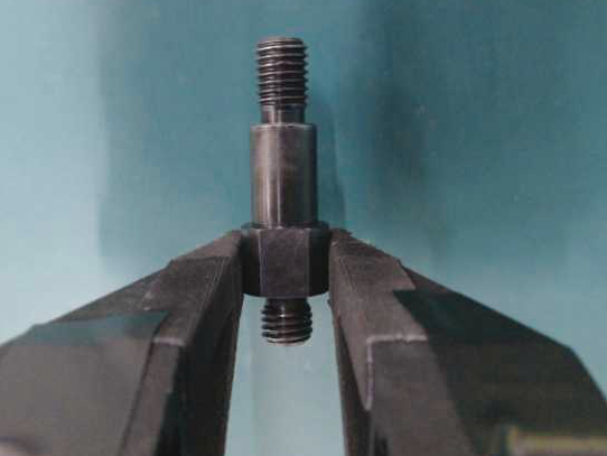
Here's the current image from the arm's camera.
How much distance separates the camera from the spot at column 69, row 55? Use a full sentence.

The distance between the lens and the spot at column 69, row 55 is 0.169 m.

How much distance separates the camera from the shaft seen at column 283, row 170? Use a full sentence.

The distance between the lens and the shaft seen at column 283, row 170 is 0.151 m.

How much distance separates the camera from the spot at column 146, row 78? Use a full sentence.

The distance between the lens and the spot at column 146, row 78 is 0.170 m.

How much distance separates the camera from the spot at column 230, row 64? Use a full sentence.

The distance between the lens and the spot at column 230, row 64 is 0.170 m.

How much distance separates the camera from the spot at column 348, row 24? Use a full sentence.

The distance between the lens and the spot at column 348, row 24 is 0.168 m.

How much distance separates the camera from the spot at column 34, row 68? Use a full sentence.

The distance between the lens and the spot at column 34, row 68 is 0.169 m.

